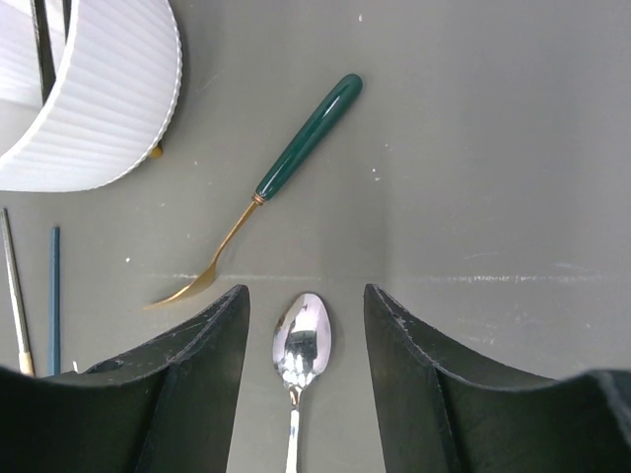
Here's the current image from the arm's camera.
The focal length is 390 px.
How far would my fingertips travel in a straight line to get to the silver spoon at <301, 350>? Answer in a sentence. The gap is 0.086 meters.
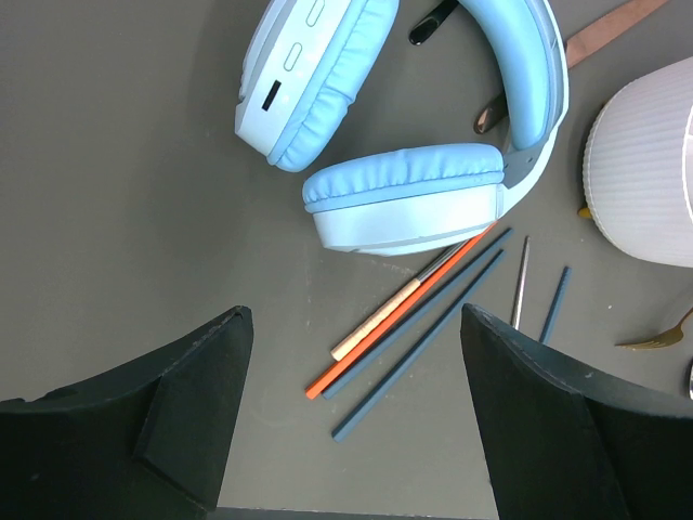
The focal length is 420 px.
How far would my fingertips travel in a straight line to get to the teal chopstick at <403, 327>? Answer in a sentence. The gap is 0.162 meters.
